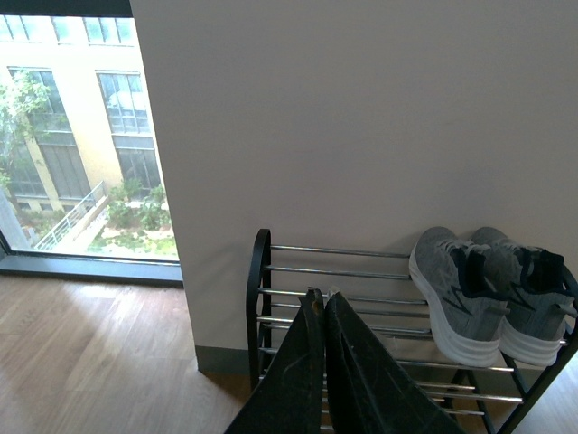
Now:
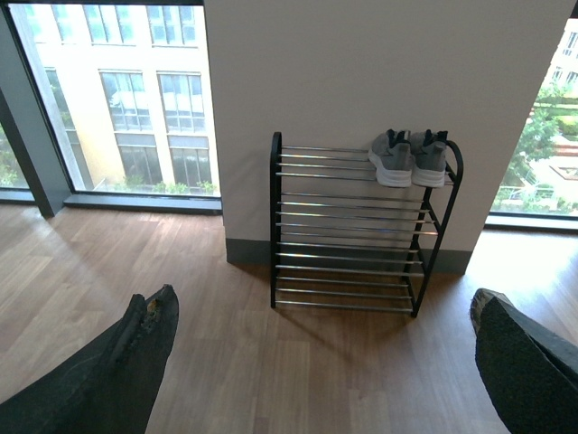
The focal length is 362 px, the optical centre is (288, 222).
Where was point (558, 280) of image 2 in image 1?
hidden
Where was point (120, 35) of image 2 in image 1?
[120, 38]
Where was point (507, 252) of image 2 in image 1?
hidden
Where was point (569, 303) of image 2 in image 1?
hidden
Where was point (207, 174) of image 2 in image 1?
hidden
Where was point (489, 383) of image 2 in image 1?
on the gripper
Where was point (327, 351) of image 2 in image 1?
hidden
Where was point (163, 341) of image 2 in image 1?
on the gripper
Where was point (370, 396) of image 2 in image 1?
hidden
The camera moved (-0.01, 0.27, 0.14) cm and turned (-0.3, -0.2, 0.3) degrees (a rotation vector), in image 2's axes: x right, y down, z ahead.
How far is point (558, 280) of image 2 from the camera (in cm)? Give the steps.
In image 1: hidden, so can't triangulate
Depth by eye: about 126.7 cm
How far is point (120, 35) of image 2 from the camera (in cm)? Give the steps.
In image 1: (120, 38)
Lens distortion: small
With the camera's turn undone = (120, 38) rotated by (0.3, 0.2, -0.3) degrees = (120, 37)
Shift in y = 37 - 35 = 2 px, too small to triangulate
Depth by eye: about 137.2 cm
